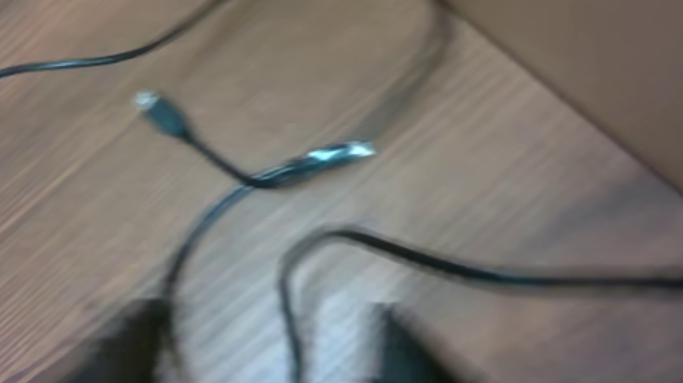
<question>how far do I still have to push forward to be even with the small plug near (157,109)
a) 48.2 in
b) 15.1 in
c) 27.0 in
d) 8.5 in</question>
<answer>d</answer>
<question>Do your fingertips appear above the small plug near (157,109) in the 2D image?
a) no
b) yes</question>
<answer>a</answer>
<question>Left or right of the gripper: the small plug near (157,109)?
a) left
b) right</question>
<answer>a</answer>
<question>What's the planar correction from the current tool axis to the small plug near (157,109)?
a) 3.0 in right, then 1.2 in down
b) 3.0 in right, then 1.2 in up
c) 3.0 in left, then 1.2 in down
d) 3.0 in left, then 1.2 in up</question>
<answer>c</answer>
